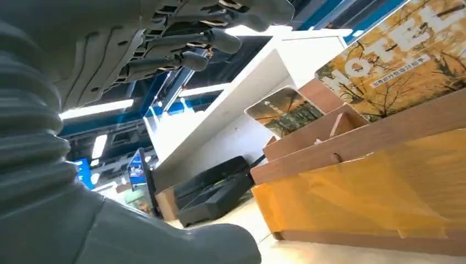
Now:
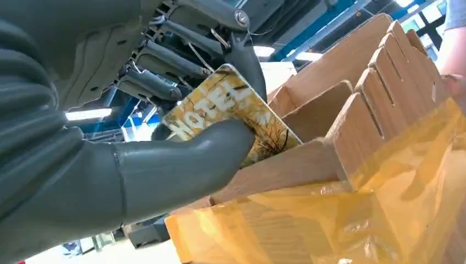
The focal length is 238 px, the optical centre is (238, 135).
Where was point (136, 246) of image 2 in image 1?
[186, 225]
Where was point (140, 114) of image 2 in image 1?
[160, 103]
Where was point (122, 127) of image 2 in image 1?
[144, 117]
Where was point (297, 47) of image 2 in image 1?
[315, 23]
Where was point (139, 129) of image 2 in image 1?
[160, 118]
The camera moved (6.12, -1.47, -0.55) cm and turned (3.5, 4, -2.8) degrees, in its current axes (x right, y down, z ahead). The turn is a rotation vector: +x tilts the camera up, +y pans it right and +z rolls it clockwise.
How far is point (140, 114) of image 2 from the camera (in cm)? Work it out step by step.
Same point in image 1: (160, 103)
Lens distortion: small
Without the rotation = (160, 103) rotated by (-3.5, -4, 2.8) degrees = (143, 113)
Shift in x = 143 - 140 = 3 px, too small to triangulate
Depth ≈ 402.3 cm
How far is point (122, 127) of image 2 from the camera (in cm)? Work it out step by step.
Same point in image 1: (144, 117)
Lens distortion: small
Without the rotation = (144, 117) rotated by (-3.5, -4, 2.8) degrees = (125, 126)
Shift in x = 125 - 122 = 3 px, too small to triangulate
Depth ≈ 420.3 cm
